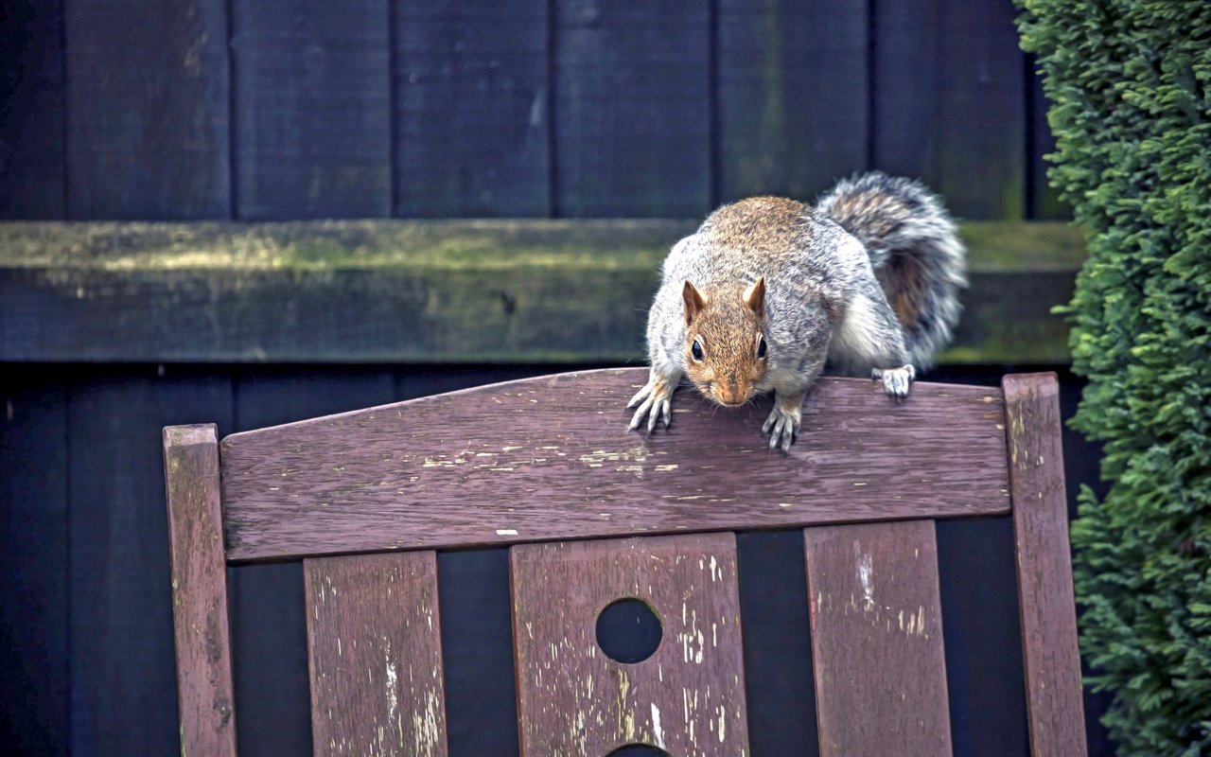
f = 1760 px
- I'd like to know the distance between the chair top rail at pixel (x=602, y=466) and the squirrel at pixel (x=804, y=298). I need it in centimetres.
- 28.2 cm.
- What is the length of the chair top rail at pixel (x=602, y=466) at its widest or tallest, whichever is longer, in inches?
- 16.6 in.
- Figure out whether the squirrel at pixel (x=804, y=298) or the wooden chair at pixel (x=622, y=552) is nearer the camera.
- The wooden chair.
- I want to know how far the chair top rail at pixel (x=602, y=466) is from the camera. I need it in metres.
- 0.954 m.
